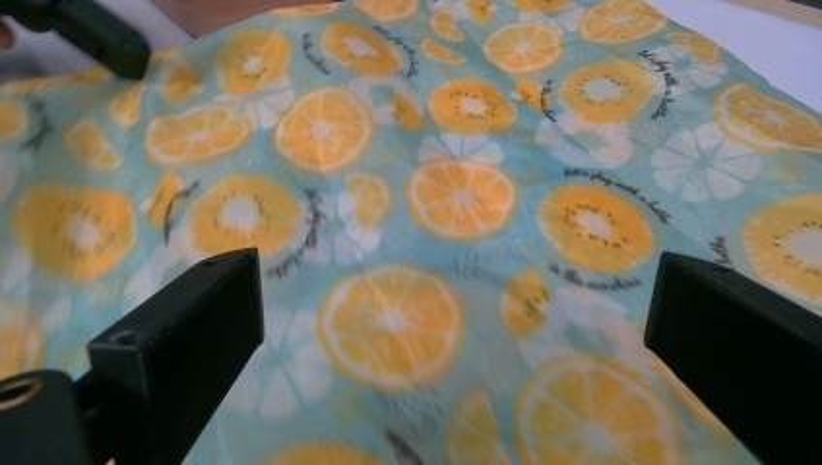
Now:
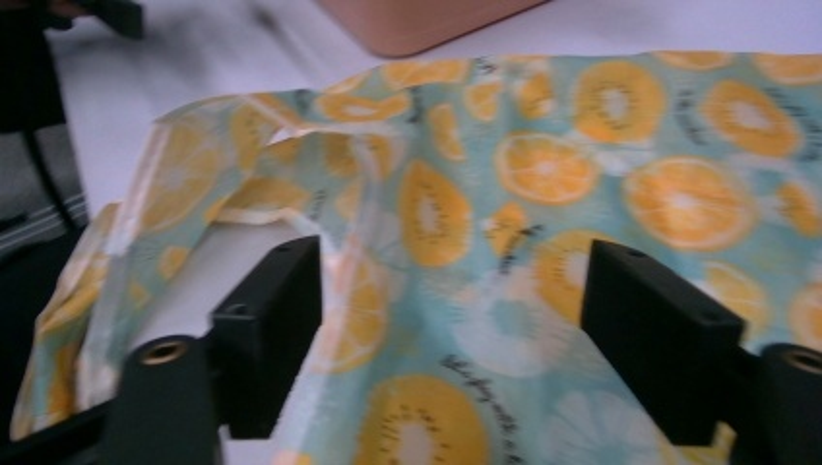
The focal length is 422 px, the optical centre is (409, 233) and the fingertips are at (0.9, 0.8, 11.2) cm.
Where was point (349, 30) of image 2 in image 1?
[165, 15]
